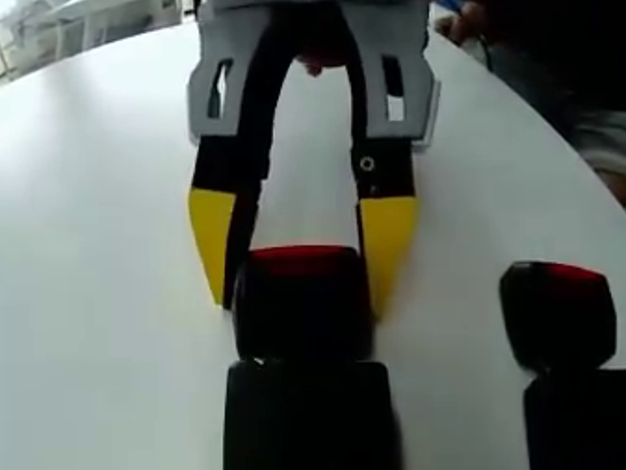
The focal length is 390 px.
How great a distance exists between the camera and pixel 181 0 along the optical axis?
86.80 inches

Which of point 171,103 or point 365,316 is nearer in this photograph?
point 365,316

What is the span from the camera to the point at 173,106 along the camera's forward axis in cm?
29.6

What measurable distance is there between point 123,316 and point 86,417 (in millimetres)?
49

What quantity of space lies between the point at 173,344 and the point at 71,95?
35.4 cm

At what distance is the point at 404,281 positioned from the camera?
0.172m

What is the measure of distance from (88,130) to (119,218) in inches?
5.44

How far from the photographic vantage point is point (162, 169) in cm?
23.4

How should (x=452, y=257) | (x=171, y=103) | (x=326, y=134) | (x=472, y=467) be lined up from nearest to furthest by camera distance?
1. (x=472, y=467)
2. (x=452, y=257)
3. (x=326, y=134)
4. (x=171, y=103)

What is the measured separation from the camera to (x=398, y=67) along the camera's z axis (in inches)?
5.62

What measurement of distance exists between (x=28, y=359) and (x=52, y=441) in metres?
0.046

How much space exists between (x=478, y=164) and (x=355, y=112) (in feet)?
0.421

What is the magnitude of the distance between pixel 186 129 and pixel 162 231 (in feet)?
0.343

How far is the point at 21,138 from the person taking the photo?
300mm

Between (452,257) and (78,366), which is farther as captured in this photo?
(452,257)

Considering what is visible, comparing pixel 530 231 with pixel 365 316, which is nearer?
pixel 365 316

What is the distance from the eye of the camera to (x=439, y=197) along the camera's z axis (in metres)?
0.214

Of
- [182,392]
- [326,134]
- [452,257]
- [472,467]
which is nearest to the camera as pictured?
[472,467]

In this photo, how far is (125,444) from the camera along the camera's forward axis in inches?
4.70

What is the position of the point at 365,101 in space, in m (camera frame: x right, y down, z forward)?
(0.020, -0.052, 0.144)

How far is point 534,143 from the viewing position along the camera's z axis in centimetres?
27.1

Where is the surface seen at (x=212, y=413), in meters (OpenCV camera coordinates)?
(-0.037, 0.064, 0.130)

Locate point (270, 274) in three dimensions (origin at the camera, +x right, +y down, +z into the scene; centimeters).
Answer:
(-1.5, 1.4, 13.8)
